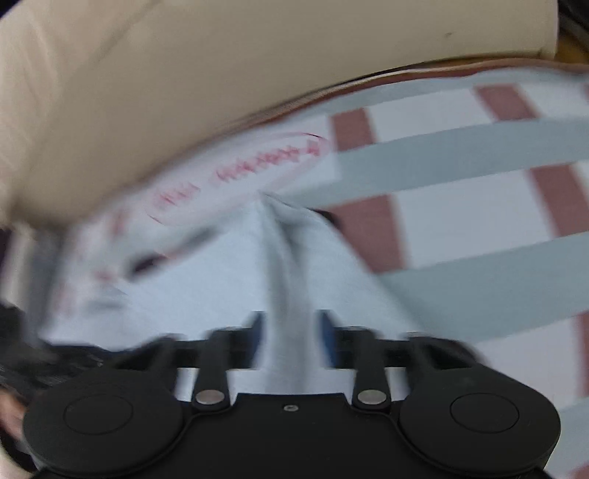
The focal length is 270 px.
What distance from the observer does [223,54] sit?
29.1 centimetres

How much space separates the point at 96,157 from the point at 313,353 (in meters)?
0.526

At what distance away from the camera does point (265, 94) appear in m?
0.360

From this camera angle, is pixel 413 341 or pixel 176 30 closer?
pixel 413 341

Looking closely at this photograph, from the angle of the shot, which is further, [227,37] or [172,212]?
[172,212]

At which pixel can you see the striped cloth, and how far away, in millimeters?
[459, 158], 221 millimeters

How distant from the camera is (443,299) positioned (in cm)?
18.0

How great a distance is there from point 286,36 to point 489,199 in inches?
12.17

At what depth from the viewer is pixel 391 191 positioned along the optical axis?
0.775 ft

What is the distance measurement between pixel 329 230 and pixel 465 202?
0.128 meters

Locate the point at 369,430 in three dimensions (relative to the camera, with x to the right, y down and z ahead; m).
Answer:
(0.017, 0.036, 0.046)

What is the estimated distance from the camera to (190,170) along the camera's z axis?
1.270 ft

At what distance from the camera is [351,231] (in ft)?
0.770

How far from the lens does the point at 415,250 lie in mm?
205

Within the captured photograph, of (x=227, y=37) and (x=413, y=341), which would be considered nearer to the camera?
(x=413, y=341)

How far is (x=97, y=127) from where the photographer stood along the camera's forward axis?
0.353m

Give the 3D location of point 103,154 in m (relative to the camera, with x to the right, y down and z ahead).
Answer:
(-0.358, -0.189, 0.412)

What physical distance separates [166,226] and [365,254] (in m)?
0.270
